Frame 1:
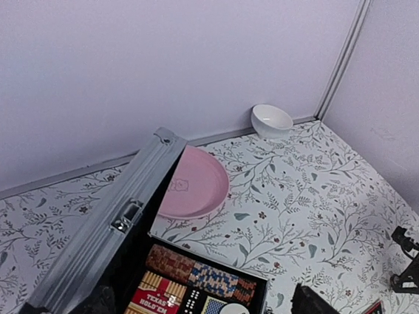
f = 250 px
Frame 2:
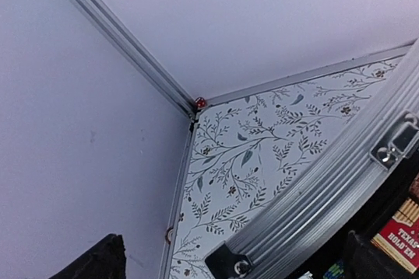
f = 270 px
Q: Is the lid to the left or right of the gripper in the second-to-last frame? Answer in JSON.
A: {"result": "left"}
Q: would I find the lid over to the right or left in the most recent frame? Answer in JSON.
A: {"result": "right"}
